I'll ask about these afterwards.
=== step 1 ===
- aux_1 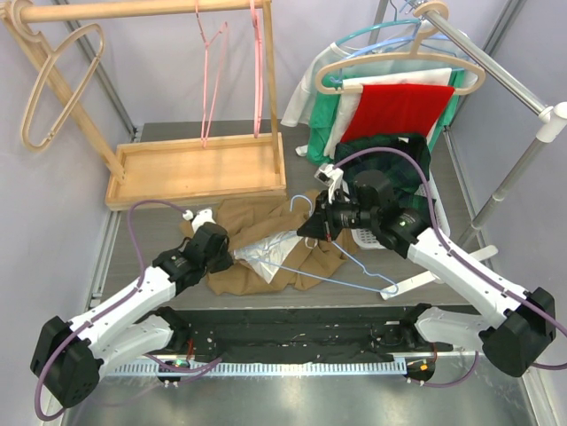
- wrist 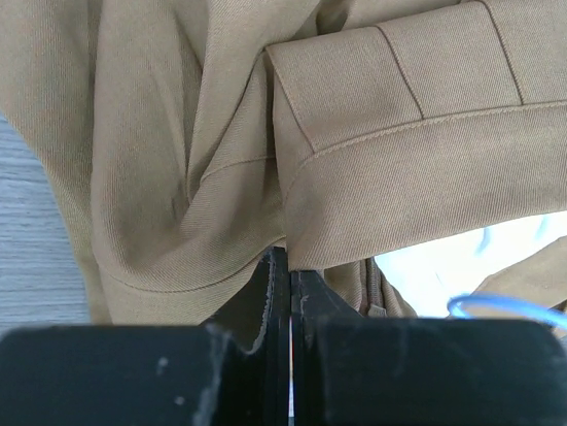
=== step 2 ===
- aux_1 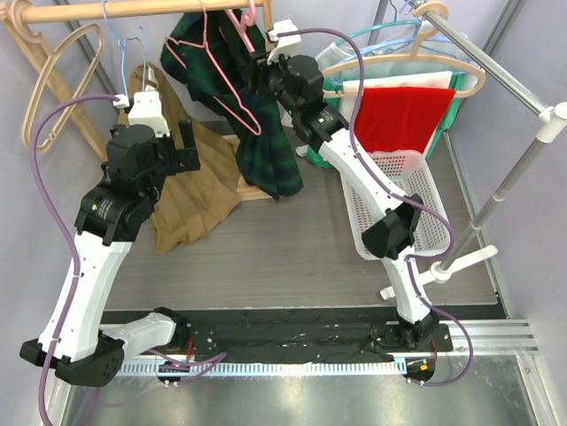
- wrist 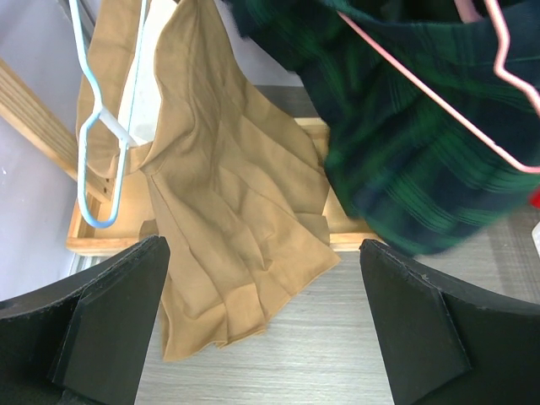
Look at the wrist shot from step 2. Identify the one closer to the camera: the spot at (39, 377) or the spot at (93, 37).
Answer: spot at (39, 377)
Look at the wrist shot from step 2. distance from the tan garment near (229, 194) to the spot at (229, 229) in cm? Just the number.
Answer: 4.8
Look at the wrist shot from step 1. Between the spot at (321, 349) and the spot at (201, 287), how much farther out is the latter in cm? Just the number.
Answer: 11.9
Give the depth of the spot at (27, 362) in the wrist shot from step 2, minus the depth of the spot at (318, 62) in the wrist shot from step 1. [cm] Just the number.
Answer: -7.9
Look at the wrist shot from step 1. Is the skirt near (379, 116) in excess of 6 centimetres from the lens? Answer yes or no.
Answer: Yes.
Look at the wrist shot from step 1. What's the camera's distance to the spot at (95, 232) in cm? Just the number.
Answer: 14.1
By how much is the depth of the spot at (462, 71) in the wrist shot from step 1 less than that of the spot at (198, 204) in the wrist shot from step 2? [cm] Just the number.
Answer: 19.3
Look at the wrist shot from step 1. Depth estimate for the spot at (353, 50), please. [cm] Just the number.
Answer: 14.3
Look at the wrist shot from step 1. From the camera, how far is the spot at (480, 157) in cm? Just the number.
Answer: 13.2
